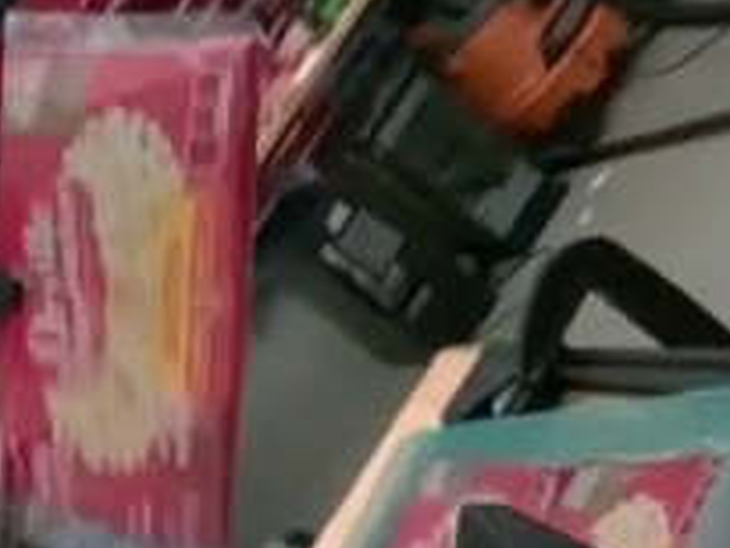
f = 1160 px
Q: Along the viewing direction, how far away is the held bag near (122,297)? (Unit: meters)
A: 0.353 m
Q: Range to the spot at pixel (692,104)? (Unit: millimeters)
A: 2827 mm
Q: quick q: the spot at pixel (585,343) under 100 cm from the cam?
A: yes
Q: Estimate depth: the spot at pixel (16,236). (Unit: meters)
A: 0.378 m
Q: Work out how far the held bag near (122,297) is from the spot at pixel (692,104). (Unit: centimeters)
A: 262.2 cm
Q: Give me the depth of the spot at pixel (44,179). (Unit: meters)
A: 0.370 m
